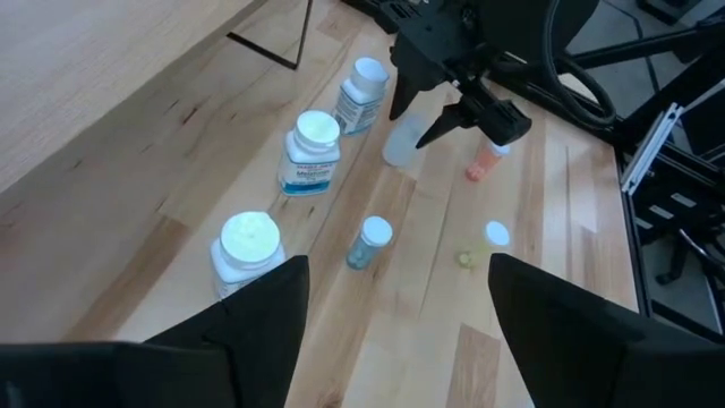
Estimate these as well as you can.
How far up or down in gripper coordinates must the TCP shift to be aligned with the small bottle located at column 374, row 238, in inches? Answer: Down: 3 in
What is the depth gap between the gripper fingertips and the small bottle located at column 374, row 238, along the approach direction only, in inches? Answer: Roughly 7 in
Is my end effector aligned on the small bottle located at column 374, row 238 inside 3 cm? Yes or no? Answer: No
